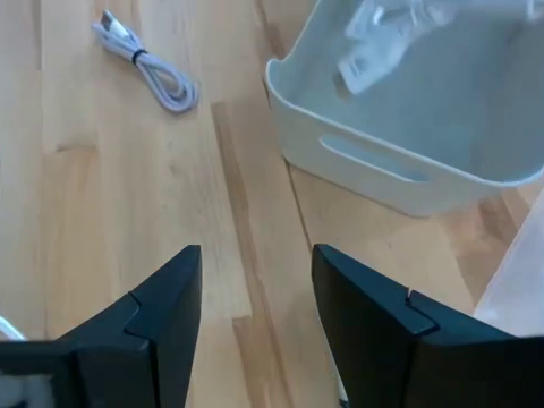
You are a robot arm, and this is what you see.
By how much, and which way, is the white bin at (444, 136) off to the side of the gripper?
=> right by 136 millimetres
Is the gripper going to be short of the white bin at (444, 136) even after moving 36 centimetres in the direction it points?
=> no
